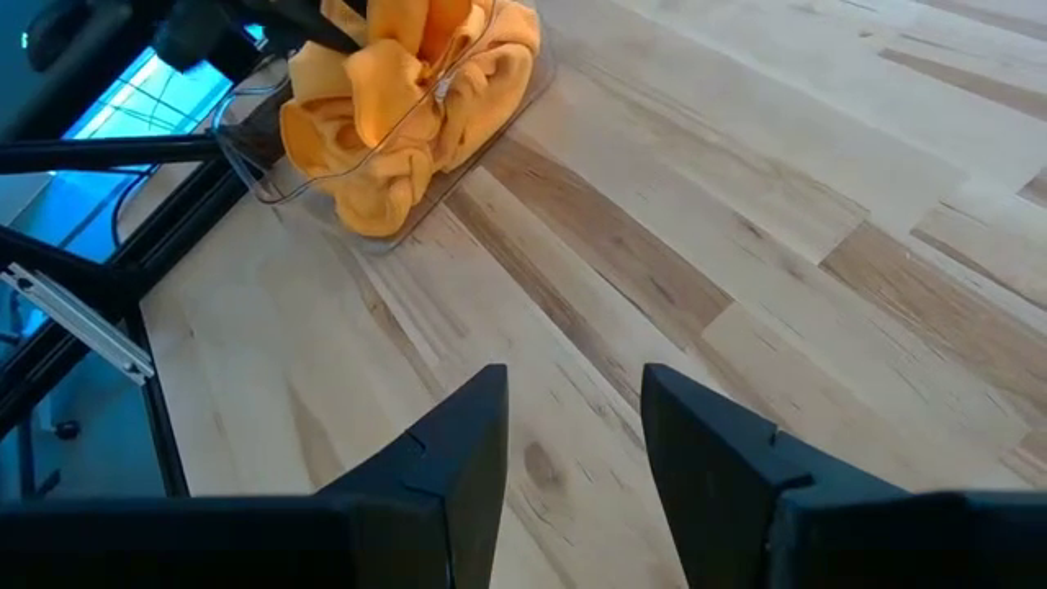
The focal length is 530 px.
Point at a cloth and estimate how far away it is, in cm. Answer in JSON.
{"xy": [365, 95], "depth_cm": 36.5}
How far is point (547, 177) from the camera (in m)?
0.407
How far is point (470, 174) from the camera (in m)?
0.441
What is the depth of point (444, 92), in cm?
38.5
